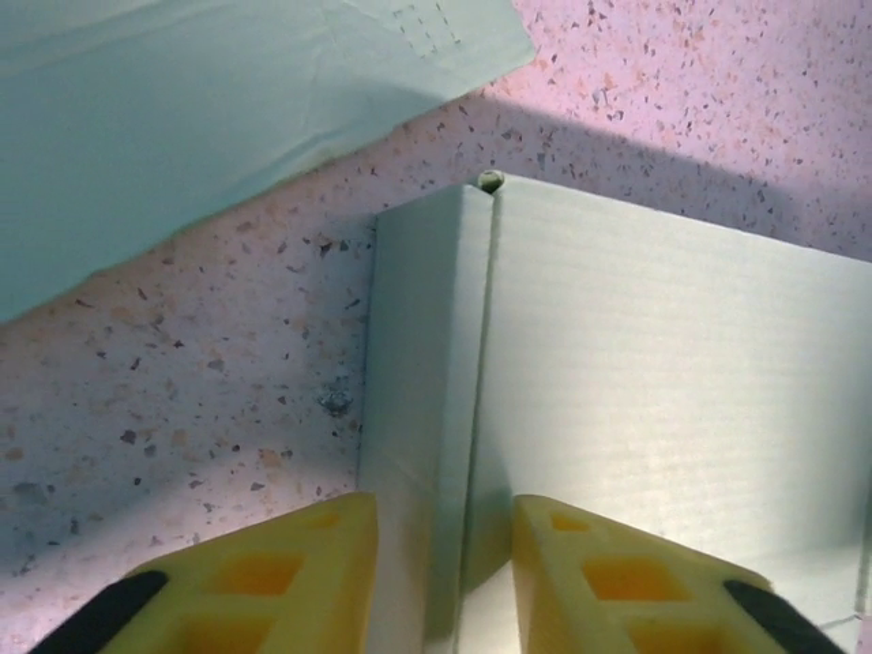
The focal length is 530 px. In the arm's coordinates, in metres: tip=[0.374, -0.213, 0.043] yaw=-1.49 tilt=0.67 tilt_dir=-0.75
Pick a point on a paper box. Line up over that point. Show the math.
Paper box: pixel (658, 371)
Going straight down, the gripper lands at: (443, 521)
Error right in the picture ≈ 0.045 m
Error up in the picture ≈ 0.024 m
Picture right, in the arm's axes = (cos(yaw), sin(yaw)) = (cos(-1.49), sin(-1.49)) = (0.081, -0.997)
Picture up, in the arm's axes = (-sin(yaw), cos(yaw)) = (0.997, 0.081)
Move = error right · picture right + error up · picture up = 0.045 · (0.081, -0.997) + 0.024 · (0.997, 0.081) = (0.028, -0.043) m
Goal = tip + move = (0.374, -0.213) + (0.028, -0.043) = (0.402, -0.256) m
Distance to move = √(0.028² + (-0.043)²) = 0.051 m
Lined up before moving (within 0.02 m)? 0.051 ≥ 0.02, so no
